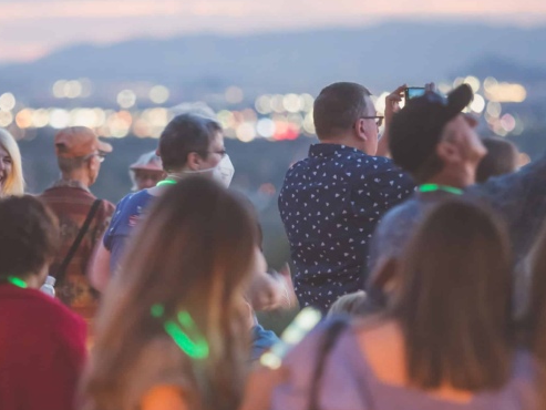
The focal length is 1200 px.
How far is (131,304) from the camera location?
9.94ft

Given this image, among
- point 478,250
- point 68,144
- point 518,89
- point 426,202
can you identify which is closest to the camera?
point 478,250

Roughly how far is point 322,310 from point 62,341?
1639 millimetres

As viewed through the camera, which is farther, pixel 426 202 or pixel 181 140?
pixel 181 140

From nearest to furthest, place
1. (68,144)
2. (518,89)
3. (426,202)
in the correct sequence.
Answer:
(426,202) < (68,144) < (518,89)

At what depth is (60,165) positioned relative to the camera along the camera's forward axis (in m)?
6.58

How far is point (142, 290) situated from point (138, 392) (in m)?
0.26

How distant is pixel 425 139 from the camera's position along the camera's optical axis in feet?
12.5

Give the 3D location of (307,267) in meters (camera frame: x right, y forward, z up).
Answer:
(0.15, 5.20, -0.27)

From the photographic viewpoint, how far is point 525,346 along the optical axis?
3.01m

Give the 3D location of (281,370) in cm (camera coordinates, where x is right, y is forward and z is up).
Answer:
(2, 293, -40)

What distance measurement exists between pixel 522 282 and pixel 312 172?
176cm

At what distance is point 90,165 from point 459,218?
4083 mm

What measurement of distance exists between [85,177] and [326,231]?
6.75ft

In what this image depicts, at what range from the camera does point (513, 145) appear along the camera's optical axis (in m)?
4.78

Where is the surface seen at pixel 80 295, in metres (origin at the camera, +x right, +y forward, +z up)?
(-0.99, 6.10, -0.46)

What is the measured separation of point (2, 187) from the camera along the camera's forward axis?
21.5 feet

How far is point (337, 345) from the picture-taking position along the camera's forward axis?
289 centimetres

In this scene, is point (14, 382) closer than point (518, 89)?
Yes

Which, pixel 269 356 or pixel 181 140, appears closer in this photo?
pixel 269 356

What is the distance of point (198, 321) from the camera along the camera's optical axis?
3.04 meters

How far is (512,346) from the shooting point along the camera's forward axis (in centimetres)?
291

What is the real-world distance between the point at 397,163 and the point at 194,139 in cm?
169
